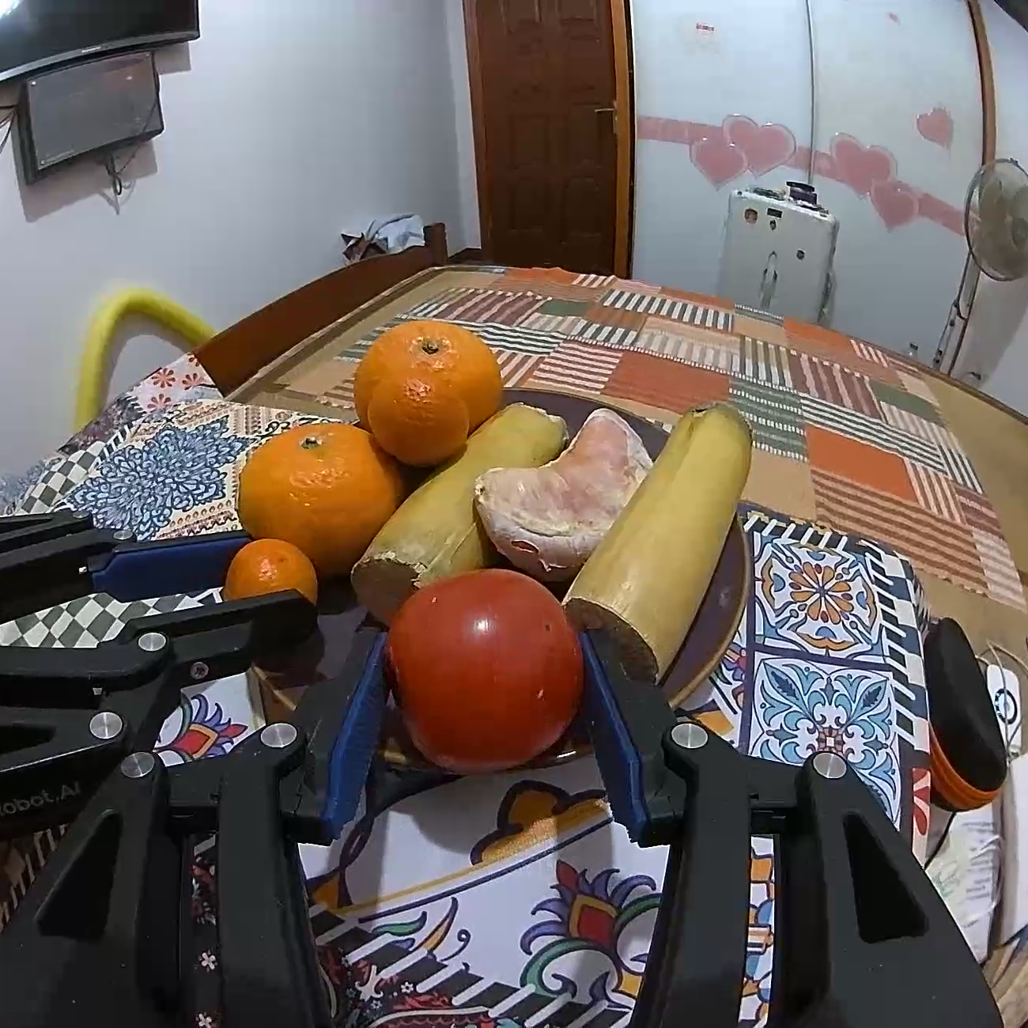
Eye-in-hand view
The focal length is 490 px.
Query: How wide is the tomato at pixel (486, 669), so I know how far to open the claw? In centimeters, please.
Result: It measures about 4.3 cm.
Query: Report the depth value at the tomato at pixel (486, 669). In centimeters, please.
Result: I'd estimate 9.7 cm.
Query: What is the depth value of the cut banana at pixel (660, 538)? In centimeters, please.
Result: It's about 13.0 cm away.
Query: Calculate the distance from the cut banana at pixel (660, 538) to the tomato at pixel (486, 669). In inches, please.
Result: They're about 2.5 in apart.
